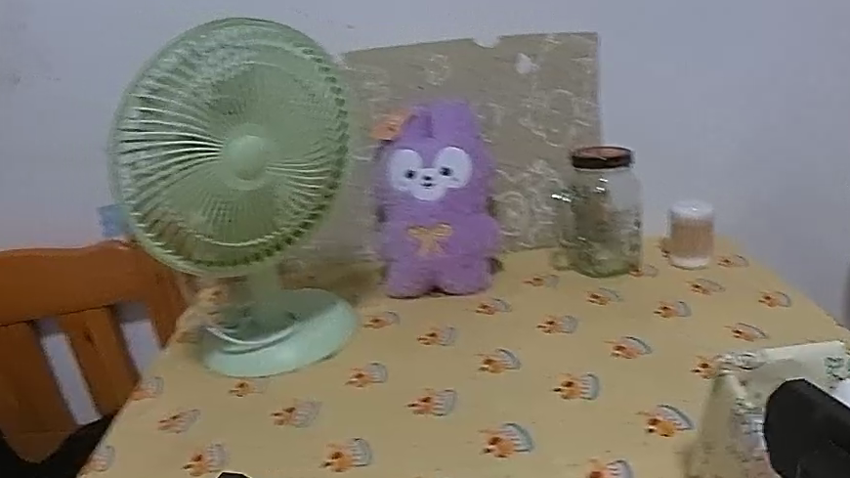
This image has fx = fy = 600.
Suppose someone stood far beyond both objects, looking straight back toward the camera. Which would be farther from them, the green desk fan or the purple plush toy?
the green desk fan
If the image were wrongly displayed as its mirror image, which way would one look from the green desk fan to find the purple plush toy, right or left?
left
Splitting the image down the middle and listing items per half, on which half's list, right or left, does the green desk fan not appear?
right
